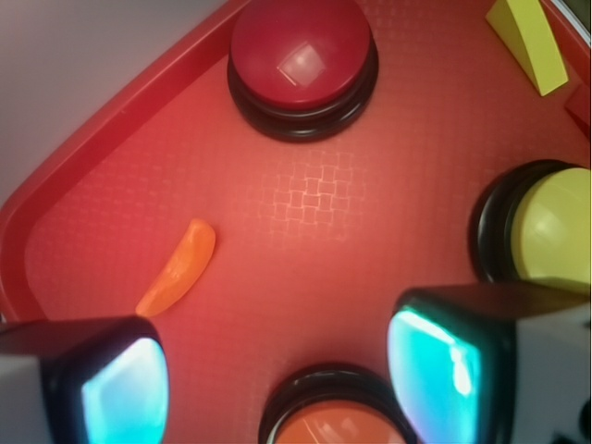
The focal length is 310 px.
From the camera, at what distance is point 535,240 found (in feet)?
0.430

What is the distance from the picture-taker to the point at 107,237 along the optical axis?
19.2 cm

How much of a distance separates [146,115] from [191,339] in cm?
14.3

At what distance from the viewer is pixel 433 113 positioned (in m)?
0.175

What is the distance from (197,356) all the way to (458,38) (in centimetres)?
25.1

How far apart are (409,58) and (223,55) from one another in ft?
0.376

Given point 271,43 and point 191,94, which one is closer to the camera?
point 271,43

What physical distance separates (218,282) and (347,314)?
0.255ft

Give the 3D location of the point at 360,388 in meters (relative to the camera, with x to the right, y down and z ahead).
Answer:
(0.041, 0.083, 0.153)

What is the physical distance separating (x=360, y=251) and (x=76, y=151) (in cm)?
18.4

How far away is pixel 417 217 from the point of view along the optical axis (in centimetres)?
17.3

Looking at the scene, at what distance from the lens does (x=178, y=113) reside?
19.1cm

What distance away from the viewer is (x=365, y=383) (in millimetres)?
157

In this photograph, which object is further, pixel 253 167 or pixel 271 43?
pixel 253 167

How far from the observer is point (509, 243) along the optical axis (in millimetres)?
139

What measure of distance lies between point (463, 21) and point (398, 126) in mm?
81

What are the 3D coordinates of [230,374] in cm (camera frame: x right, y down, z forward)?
(-3.0, 8.8, 18.0)

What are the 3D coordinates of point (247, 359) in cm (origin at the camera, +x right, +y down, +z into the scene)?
(-2.0, 7.9, 17.9)

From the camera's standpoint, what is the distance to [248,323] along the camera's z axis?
180 mm

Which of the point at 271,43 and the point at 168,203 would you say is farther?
the point at 168,203

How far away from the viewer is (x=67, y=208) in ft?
0.643
